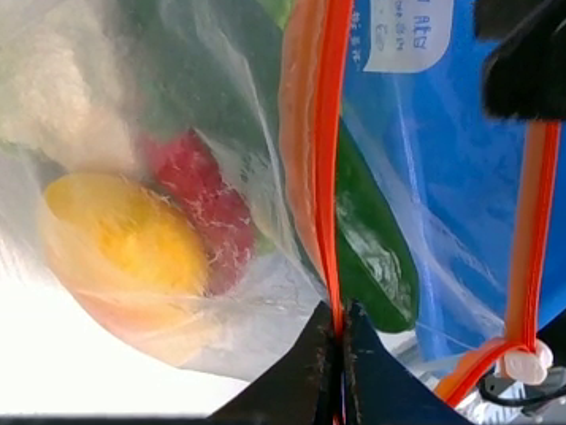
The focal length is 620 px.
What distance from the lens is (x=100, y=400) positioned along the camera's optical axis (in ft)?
1.145

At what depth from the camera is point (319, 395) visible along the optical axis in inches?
3.46

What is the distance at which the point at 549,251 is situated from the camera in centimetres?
44.2

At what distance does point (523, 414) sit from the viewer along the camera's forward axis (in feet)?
2.033

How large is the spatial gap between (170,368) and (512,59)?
300mm

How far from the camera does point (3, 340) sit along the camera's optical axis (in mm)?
316

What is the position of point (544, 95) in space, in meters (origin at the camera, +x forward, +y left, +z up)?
(0.121, -0.053, 0.024)

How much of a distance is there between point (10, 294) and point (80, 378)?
2.40 inches

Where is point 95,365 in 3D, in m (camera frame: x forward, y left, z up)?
(0.345, 0.103, -0.084)

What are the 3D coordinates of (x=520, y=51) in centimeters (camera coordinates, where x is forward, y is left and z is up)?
(12.0, -4.8, 3.3)

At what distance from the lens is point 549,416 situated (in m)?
0.653

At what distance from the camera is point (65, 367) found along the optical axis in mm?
336

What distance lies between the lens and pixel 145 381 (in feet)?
1.192

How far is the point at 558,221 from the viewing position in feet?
1.573
